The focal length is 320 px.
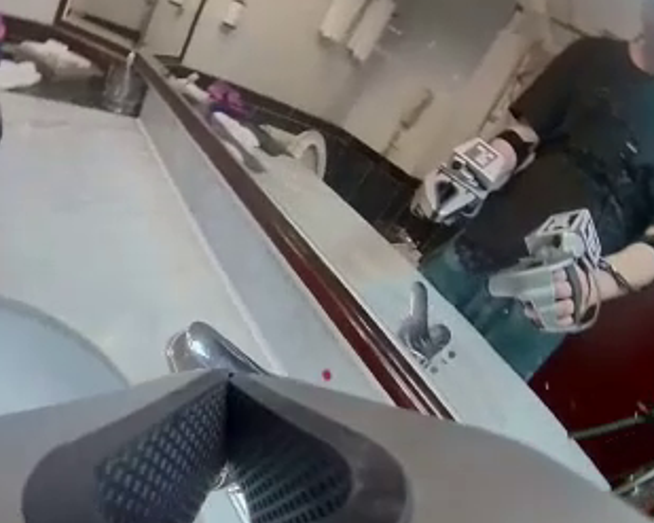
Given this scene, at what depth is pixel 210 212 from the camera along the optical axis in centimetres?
44.5

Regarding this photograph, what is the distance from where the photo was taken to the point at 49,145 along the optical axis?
0.381 metres

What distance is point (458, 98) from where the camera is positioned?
5.108ft

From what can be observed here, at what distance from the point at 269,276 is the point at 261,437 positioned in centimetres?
28.3

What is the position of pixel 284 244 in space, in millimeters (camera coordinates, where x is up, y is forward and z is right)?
(18, 353, -46)

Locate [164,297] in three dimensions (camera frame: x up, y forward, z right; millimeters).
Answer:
(-46, 336, -183)

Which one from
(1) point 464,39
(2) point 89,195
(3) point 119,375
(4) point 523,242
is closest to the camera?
(3) point 119,375

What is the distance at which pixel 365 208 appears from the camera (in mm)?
1945

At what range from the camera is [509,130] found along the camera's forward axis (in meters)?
0.723

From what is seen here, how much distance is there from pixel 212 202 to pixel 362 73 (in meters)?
1.630

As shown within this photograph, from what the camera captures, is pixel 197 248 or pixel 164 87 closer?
pixel 197 248

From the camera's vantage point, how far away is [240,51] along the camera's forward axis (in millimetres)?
1200

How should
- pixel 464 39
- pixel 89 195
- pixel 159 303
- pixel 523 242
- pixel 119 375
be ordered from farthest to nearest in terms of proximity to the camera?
pixel 464 39 > pixel 523 242 > pixel 89 195 > pixel 159 303 > pixel 119 375

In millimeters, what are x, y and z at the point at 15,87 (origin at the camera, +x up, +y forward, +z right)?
(370, 412, -660)

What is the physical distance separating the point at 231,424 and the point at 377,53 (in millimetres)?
1988

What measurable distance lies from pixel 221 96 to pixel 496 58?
142.8cm

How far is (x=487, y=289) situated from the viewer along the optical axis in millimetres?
766

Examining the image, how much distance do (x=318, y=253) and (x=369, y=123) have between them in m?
1.689

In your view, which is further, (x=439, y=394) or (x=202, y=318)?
(x=202, y=318)

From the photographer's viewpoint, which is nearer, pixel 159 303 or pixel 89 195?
pixel 159 303

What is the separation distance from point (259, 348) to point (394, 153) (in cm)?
163.7

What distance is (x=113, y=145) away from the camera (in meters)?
0.505

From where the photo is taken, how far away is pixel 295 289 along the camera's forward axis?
0.348 m
